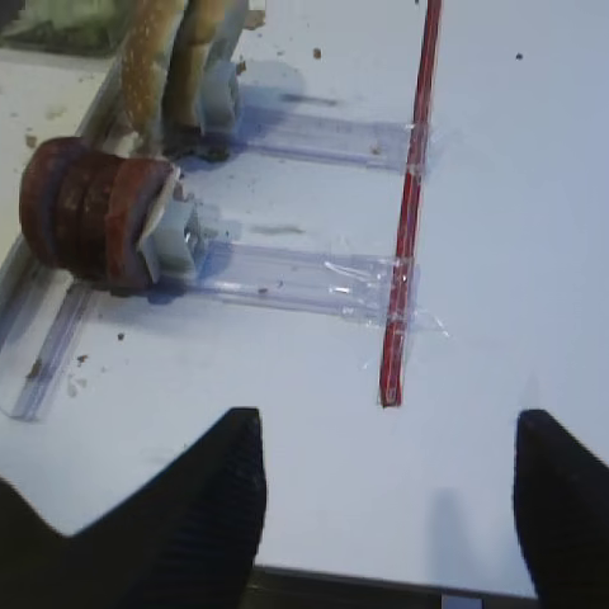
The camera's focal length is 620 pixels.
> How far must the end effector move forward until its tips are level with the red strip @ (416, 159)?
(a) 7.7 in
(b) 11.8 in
(b) 11.8 in
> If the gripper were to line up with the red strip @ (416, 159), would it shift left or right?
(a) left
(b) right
(b) right
